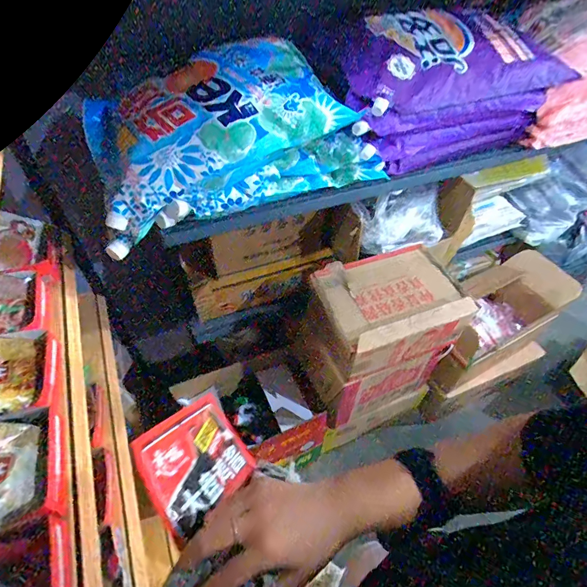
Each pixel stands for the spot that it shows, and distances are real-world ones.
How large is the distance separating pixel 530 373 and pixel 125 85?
140.3 cm

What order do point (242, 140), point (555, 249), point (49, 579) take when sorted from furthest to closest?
point (555, 249), point (242, 140), point (49, 579)

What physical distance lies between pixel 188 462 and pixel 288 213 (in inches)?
24.27

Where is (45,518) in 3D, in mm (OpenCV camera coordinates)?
(-331, 300, 498)

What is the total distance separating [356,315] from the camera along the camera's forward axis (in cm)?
82.7

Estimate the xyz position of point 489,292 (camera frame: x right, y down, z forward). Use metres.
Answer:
(0.686, -0.003, 1.306)

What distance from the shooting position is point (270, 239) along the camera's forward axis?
0.93 metres

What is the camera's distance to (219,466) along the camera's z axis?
15.77 inches

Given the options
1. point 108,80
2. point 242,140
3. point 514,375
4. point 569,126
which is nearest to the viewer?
point 242,140

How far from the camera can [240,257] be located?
0.97 metres

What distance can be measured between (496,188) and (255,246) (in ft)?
2.45

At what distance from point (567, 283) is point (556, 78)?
0.68m

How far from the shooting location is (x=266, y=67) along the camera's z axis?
73.2 cm

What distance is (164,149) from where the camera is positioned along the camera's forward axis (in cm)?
66.8

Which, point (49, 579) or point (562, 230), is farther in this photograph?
point (562, 230)

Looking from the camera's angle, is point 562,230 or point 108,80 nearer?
point 108,80

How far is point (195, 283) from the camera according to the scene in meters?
1.00

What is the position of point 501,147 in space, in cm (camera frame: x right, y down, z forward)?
(53.8, -37.9, 96.3)

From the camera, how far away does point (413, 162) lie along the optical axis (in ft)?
2.87

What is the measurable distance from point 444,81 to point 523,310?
2.983 ft

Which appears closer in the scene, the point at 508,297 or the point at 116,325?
the point at 116,325

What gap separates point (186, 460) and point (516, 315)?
1.31m

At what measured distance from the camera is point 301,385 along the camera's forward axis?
1.06 meters
